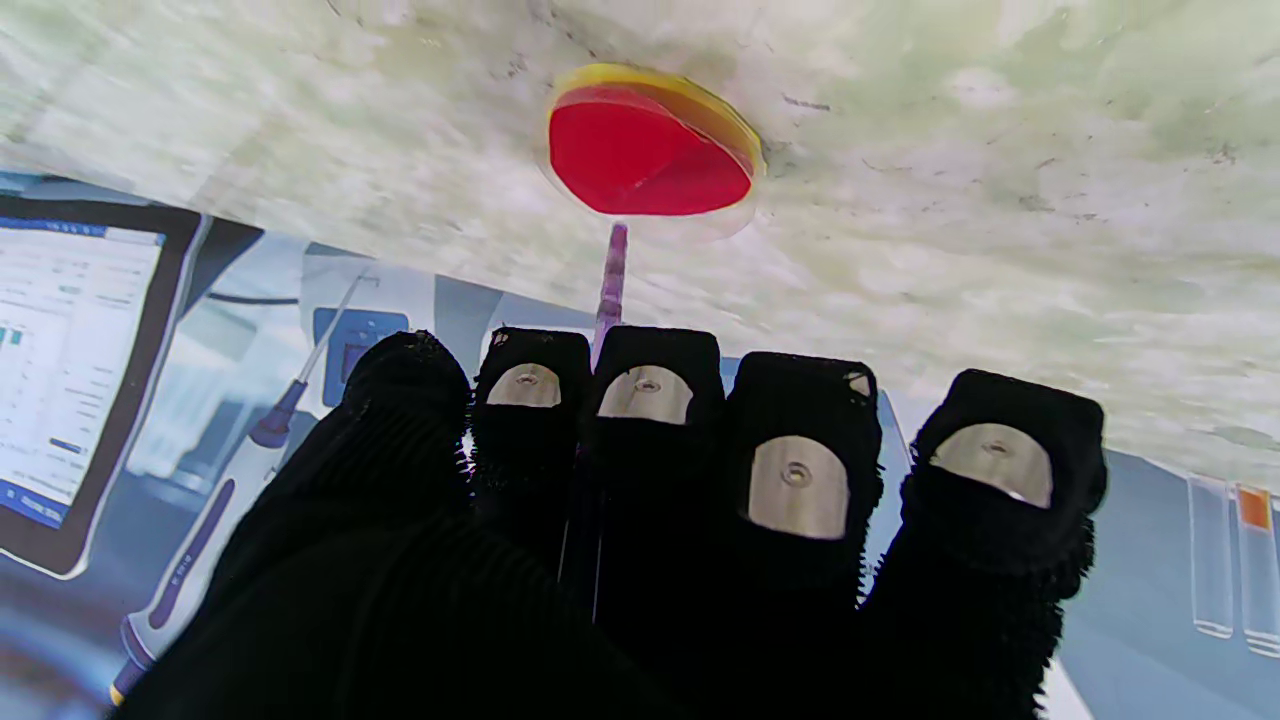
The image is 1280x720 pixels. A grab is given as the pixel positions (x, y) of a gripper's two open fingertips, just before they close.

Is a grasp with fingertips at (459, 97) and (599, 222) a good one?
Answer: No

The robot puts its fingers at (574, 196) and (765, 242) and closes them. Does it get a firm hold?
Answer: No

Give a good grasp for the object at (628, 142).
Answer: [[578, 60], [702, 216]]

